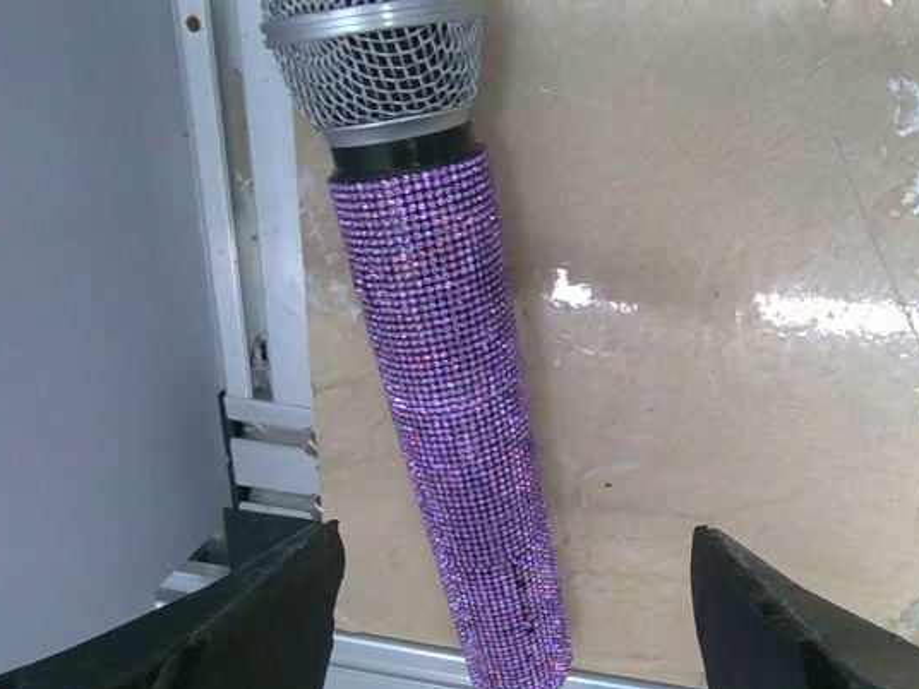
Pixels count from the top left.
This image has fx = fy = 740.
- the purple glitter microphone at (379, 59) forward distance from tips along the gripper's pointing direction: 78 millimetres.
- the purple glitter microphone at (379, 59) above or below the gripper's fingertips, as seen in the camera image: Above.
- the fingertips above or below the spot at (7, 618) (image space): Above.
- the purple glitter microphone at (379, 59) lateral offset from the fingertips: 29 millimetres to the left.
